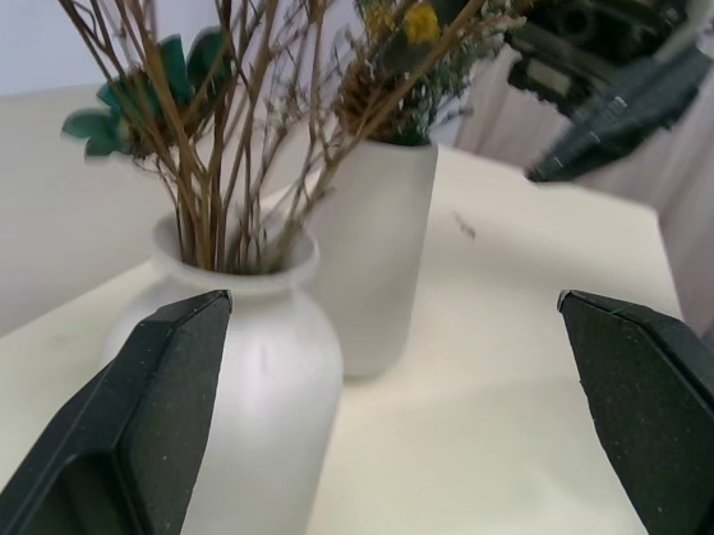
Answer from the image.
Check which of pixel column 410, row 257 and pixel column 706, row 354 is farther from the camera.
Pixel column 410, row 257.
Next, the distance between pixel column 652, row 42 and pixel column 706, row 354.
14.3 cm.
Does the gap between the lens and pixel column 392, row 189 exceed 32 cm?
No.
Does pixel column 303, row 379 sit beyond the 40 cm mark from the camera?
No.
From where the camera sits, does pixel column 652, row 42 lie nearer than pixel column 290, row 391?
No.
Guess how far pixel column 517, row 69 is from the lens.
20.2 cm.
